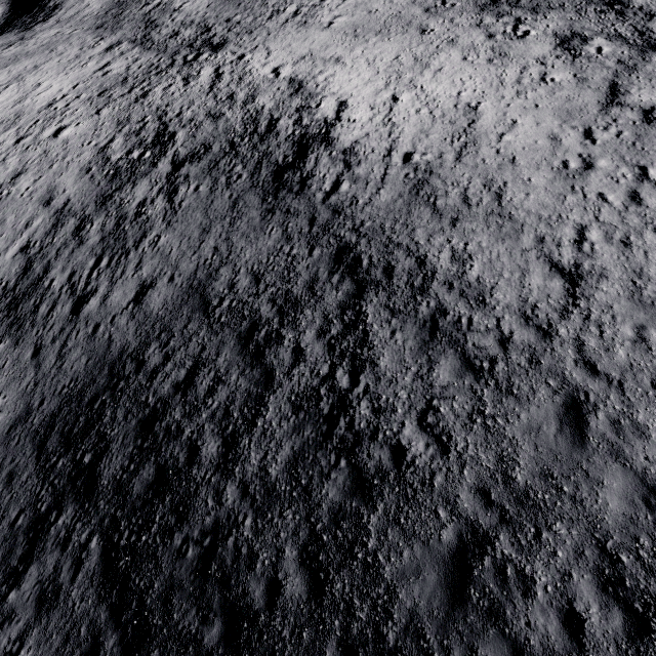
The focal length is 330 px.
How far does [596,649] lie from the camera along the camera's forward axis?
570 cm

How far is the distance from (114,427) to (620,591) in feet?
43.3

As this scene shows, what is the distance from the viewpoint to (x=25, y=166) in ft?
67.3

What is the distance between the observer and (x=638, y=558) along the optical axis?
6.15m

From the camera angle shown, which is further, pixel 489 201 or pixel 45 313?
pixel 45 313

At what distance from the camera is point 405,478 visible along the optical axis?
7.77 m

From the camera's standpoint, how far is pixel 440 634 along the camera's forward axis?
6289 mm

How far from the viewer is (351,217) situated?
12.6 m

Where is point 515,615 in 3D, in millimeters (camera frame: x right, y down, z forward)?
(3507, 5389, 6148)

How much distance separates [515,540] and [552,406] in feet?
10.2

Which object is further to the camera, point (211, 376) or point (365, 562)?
point (211, 376)

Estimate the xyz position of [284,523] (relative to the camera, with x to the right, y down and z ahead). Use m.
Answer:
(-1.06, 4.76, 7.99)

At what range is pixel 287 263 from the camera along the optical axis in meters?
12.2

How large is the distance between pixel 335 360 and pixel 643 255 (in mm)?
9340

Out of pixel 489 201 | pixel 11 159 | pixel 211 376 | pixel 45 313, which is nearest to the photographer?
pixel 211 376

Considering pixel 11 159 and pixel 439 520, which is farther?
pixel 11 159

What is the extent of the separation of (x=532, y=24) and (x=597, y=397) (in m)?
23.8

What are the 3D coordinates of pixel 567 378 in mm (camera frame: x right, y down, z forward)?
(5860, 1242, 8031)

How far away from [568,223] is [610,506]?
8.23m

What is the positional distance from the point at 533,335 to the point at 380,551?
6593 mm

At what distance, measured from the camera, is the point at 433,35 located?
21016mm

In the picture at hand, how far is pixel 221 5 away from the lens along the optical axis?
33.1 metres

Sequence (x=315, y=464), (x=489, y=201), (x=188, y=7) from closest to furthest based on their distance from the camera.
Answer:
(x=315, y=464) < (x=489, y=201) < (x=188, y=7)
